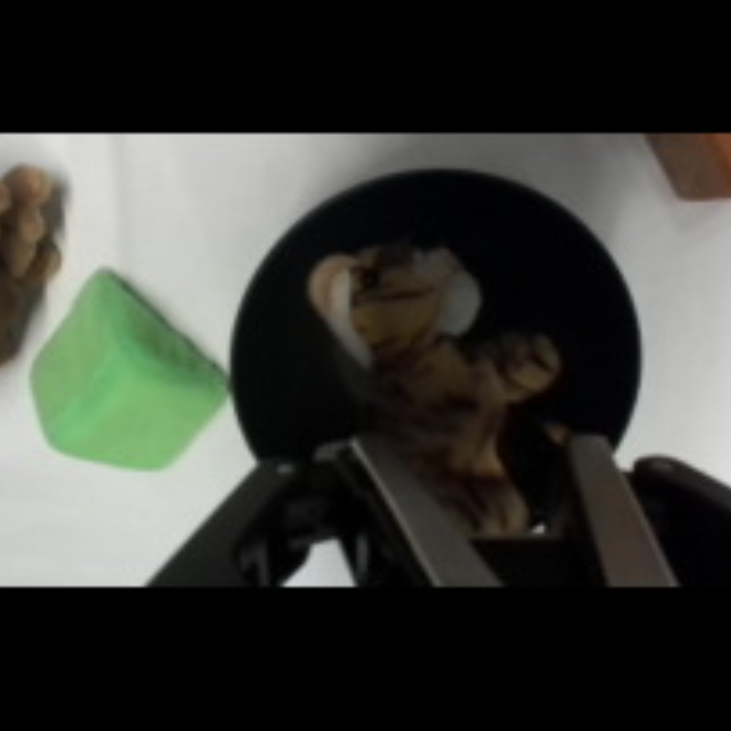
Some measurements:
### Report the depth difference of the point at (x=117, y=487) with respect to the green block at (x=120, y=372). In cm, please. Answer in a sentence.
Behind the green block at (x=120, y=372), at a greater camera distance, sits the point at (x=117, y=487), by 7.5 centimetres.

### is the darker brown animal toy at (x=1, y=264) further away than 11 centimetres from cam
Yes

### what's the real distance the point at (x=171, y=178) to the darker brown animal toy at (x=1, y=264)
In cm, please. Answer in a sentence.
The actual distance between the point at (x=171, y=178) and the darker brown animal toy at (x=1, y=264) is close to 9.7 centimetres.

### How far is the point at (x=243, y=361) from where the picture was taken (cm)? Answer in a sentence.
The point at (x=243, y=361) appears at a camera distance of 19.5 centimetres.

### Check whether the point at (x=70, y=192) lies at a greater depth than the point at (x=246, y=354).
Yes

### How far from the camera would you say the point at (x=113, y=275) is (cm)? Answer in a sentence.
From the lens, the point at (x=113, y=275) is about 24.4 centimetres away.

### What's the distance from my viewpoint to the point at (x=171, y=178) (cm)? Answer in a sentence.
The z-distance from the camera to the point at (x=171, y=178) is 22.9 centimetres.

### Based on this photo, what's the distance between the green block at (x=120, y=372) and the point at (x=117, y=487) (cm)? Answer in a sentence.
The segment joining the green block at (x=120, y=372) and the point at (x=117, y=487) has a length of 11.7 centimetres.

